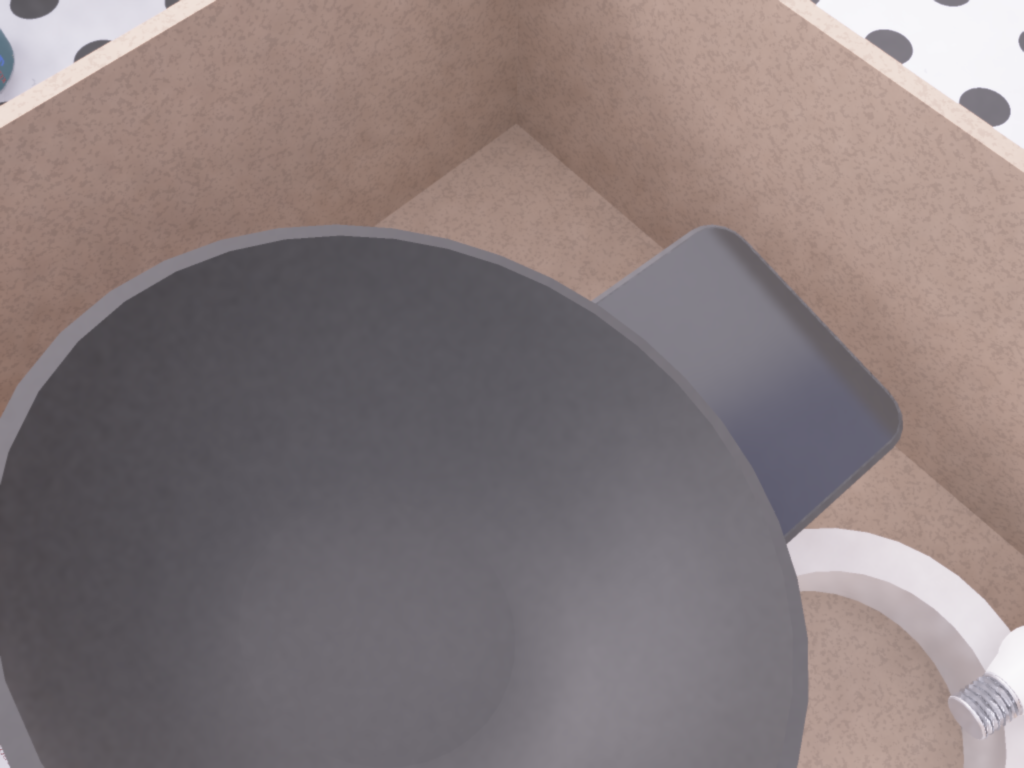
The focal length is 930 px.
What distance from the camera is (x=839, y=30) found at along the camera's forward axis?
212mm

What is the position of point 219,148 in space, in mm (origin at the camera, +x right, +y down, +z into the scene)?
(-78, -63, 249)

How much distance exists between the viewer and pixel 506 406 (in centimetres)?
20.2

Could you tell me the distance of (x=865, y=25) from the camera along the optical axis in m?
0.376

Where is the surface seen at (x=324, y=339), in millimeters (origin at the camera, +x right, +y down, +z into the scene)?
(-38, -9, 190)

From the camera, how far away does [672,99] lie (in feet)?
0.883

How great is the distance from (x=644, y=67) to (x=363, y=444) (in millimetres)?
145

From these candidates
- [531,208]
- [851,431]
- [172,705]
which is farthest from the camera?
[531,208]

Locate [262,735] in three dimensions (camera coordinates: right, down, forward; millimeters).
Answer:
(-42, 59, 156)

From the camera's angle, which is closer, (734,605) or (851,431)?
(734,605)

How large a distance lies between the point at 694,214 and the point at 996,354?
101 mm

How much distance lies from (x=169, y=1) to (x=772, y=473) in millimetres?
313

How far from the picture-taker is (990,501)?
0.275m

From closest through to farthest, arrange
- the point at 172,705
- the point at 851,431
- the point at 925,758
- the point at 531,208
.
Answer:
the point at 172,705, the point at 851,431, the point at 925,758, the point at 531,208

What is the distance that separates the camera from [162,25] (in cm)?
21.2

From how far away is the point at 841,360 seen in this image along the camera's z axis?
0.751ft

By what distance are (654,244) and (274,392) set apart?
17.8cm

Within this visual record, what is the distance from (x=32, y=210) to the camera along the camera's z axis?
22.0 cm

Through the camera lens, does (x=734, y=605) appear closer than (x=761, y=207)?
Yes

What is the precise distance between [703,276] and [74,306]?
0.167 meters

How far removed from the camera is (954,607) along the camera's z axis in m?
0.249

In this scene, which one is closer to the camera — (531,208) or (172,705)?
(172,705)

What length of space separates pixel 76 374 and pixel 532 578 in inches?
3.80
